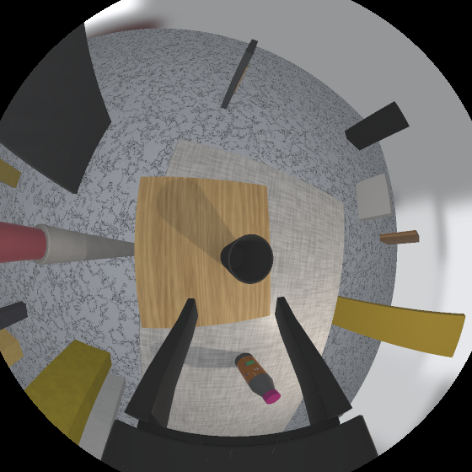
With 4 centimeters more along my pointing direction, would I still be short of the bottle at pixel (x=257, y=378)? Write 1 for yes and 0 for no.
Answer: 0
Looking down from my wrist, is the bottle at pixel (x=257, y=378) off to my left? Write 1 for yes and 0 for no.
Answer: 0
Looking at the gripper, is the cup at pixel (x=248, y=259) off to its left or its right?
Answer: right
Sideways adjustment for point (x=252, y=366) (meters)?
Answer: right by 0.034 meters
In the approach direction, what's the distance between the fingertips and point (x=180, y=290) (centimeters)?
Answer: about 12.9 centimeters
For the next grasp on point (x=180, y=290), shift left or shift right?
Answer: left
